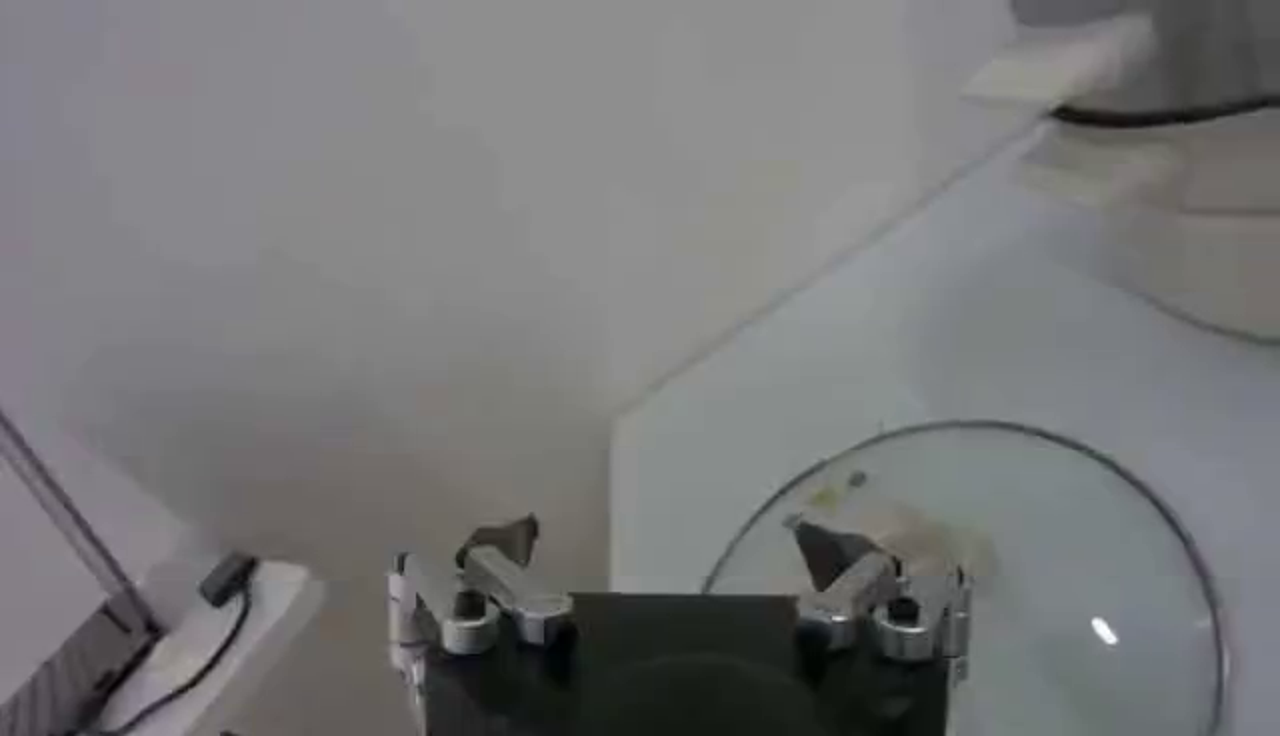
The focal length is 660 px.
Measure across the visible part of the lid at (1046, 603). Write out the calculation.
Real size ≈ 25.4 cm
Edge pixels: (811, 470), (1220, 701)
Size in the image = √((1220 − 811)² + (701 − 470)²) = 470 px
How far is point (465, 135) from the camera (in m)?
0.642
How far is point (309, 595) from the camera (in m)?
0.397
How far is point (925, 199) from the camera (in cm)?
68.1
